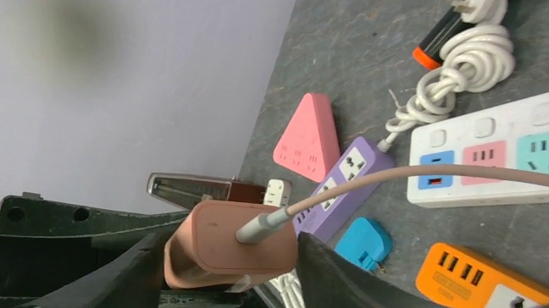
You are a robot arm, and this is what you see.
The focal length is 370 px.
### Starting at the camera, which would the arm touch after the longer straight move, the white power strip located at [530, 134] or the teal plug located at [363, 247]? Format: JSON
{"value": "the teal plug"}

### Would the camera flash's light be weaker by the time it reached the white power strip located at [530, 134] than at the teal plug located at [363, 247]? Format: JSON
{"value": "no"}

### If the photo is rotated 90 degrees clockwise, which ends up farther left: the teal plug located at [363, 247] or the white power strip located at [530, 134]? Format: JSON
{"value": "the teal plug"}

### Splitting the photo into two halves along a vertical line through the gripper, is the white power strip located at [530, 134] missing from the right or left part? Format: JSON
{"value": "left"}

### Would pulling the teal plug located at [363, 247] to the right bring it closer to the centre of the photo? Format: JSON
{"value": "no"}

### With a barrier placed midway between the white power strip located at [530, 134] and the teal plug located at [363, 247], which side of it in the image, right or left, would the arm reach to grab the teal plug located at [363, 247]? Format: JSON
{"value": "left"}

